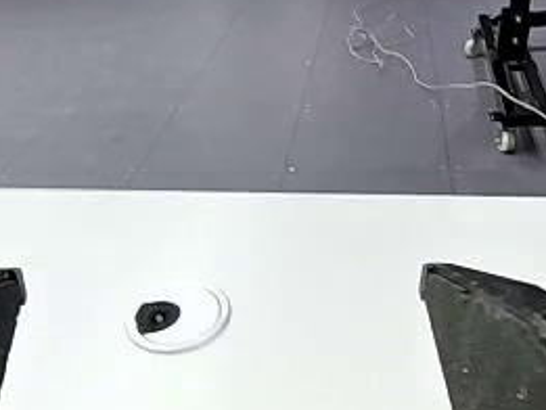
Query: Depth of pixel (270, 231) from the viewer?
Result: 41.2 centimetres
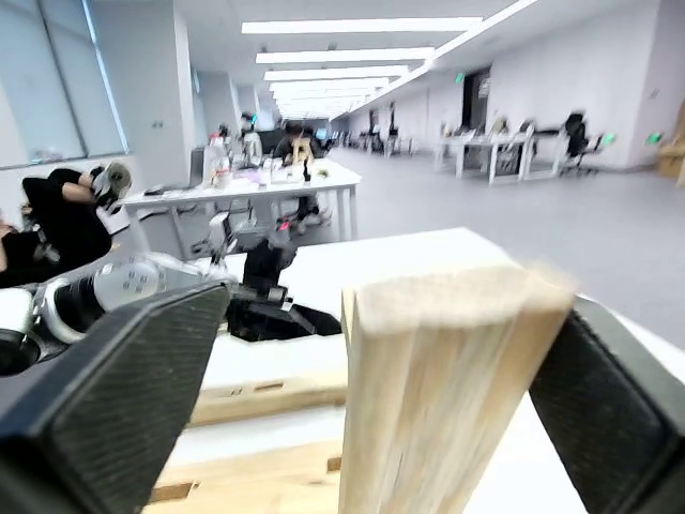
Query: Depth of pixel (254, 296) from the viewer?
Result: 29.0 centimetres
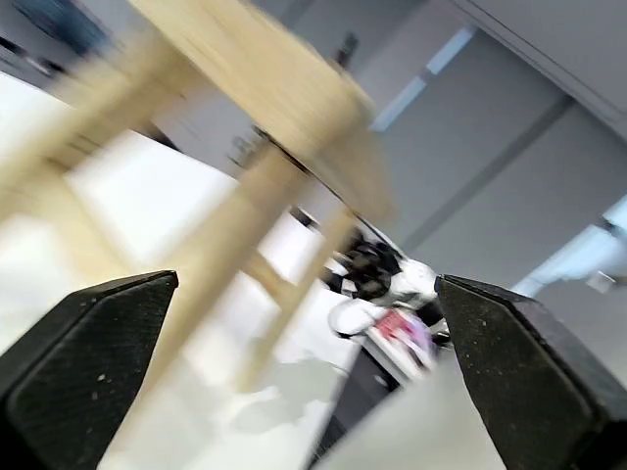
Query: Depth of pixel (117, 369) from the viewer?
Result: 6.9 centimetres
